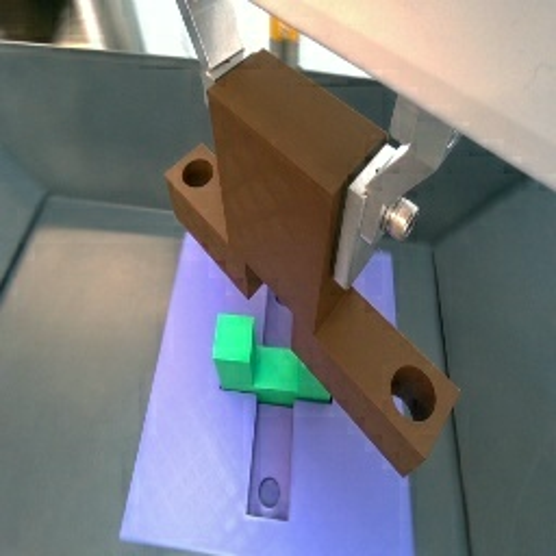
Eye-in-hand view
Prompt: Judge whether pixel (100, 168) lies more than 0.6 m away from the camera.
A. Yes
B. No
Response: B

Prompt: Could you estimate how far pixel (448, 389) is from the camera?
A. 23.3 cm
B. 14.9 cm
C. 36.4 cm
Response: B

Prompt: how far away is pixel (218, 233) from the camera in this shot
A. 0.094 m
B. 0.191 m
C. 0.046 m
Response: B

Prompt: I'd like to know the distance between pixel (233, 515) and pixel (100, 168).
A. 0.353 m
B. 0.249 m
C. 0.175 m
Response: A

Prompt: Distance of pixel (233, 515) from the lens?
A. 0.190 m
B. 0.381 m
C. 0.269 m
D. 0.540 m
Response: C

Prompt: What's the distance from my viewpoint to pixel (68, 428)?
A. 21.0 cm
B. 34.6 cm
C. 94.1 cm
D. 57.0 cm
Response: B

